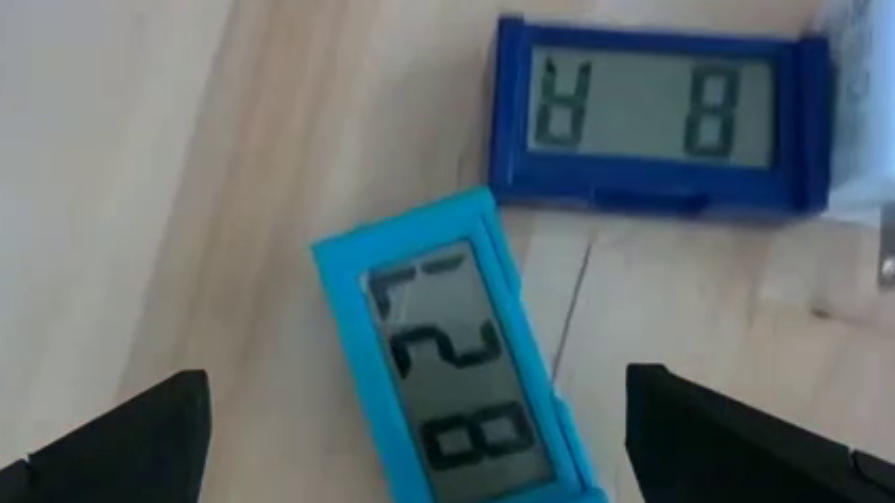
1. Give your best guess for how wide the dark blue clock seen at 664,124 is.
0.035 m
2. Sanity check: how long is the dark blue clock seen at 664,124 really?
0.062 m
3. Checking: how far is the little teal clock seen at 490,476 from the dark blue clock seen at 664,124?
0.074 m
